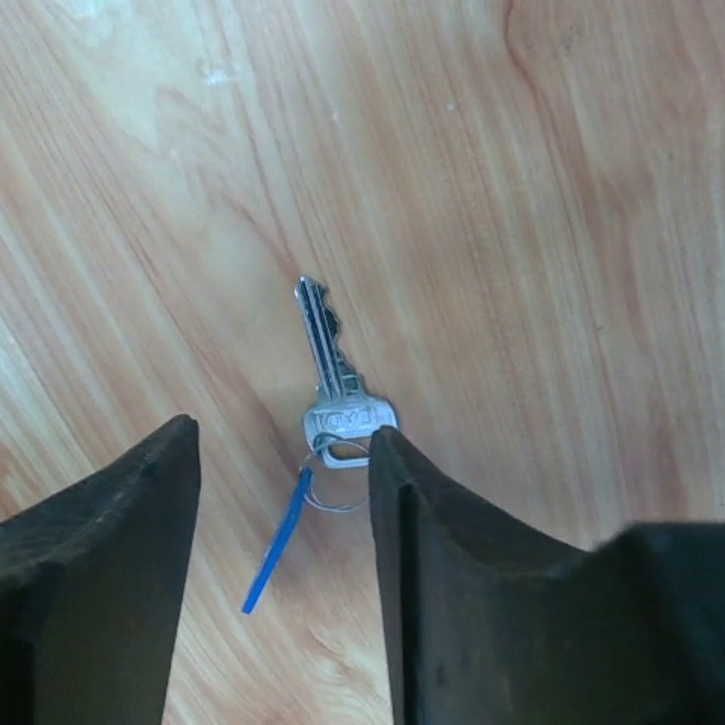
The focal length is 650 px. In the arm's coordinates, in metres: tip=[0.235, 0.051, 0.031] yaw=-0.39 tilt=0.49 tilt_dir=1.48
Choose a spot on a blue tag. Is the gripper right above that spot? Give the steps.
Blue tag: at (307, 475)
Spot straight below the gripper: (298, 394)
Gap right in the picture ≈ 0.002 m
Gap up in the picture ≈ -0.024 m
Picture right, in the arm's axes = (cos(yaw), sin(yaw)) = (cos(-0.39), sin(-0.39)) = (0.925, -0.380)
Picture up, in the arm's axes = (-sin(yaw), cos(yaw)) = (0.380, 0.925)
Move = gap right × picture right + gap up × picture up = 0.002 × (0.925, -0.380) + (-0.024) × (0.380, 0.925) = (-0.007, -0.023) m
New position = tip + move = (0.235, 0.051) + (-0.007, -0.023) = (0.228, 0.028) m
Distance to move = √((-0.007)² + (-0.023)²) = 0.024 m
Lined up (within 0.02 m)? 0.024 ≥ 0.02, so no
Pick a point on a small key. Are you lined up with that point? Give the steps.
Small key: at (348, 414)
Spot straight below the gripper: (298, 394)
Gap right in the picture ≈ 0.013 m
Gap up in the picture ≈ -0.003 m
Picture right, in the arm's axes = (cos(yaw), sin(yaw)) = (cos(-0.39), sin(-0.39)) = (0.925, -0.380)
Picture up, in the arm's axes = (-sin(yaw), cos(yaw)) = (0.380, 0.925)
Move = gap right × picture right + gap up × picture up = 0.013 × (0.925, -0.380) + (-0.003) × (0.380, 0.925) = (0.011, -0.008) m
New position = tip + move = (0.235, 0.051) + (0.011, -0.008) = (0.246, 0.043) m
Distance to move = √(0.011² + (-0.008)²) = 0.014 m
Lined up (within 0.02 m)? 0.014 < 0.02, so yes
